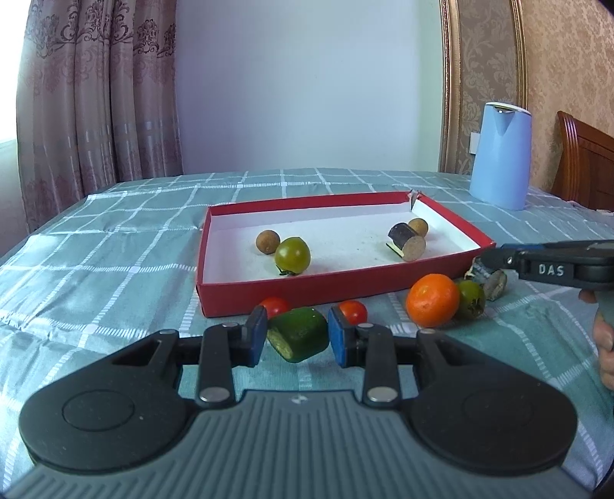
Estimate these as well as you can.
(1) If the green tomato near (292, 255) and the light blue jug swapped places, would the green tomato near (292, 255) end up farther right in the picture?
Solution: yes
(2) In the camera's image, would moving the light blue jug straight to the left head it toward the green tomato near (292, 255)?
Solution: yes
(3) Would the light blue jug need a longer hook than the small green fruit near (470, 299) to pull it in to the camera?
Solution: yes
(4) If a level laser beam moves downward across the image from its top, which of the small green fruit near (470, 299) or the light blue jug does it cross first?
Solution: the light blue jug
